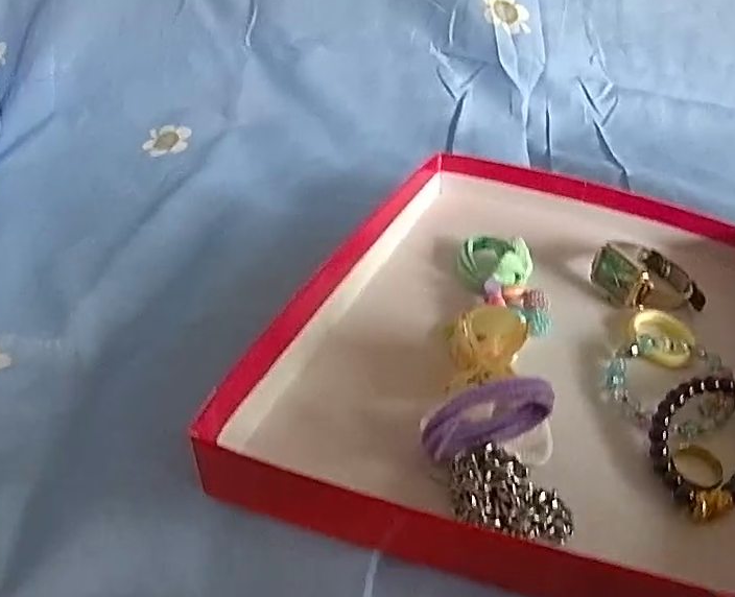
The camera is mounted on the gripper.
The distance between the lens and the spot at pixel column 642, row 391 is 25.4 centimeters.
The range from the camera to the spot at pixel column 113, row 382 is 29.2 centimeters.
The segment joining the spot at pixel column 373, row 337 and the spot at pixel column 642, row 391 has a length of 11.9 centimeters.
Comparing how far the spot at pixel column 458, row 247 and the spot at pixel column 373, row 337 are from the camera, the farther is the spot at pixel column 458, row 247.
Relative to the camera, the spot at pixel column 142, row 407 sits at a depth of 27.0 centimeters.
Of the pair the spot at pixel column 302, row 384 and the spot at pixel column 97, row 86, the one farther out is the spot at pixel column 97, row 86.
